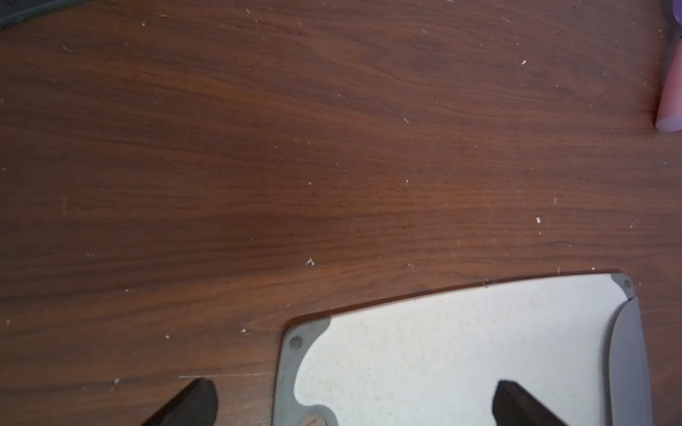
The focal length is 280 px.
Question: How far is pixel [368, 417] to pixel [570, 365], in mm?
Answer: 184 mm

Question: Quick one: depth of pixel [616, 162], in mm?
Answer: The depth is 267 mm.

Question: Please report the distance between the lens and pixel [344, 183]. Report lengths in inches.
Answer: Looks like 7.5 in.

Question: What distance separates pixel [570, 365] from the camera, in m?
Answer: Close to 0.227 m.

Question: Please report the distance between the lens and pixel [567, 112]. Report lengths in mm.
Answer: 256 mm from the camera.

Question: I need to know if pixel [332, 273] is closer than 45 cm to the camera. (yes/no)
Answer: yes

